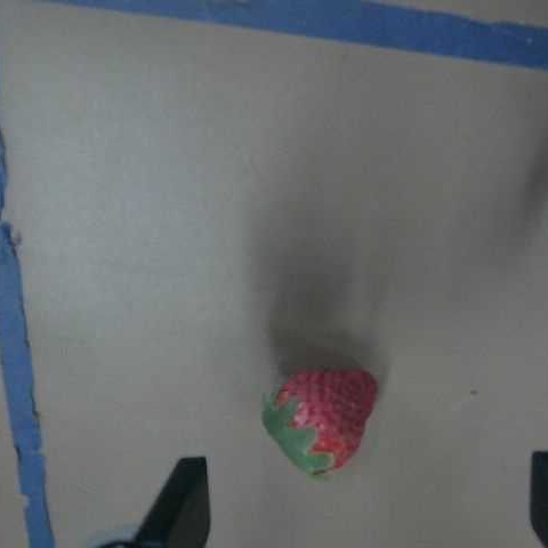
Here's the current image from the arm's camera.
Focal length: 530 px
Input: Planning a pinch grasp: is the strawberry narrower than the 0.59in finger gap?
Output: no
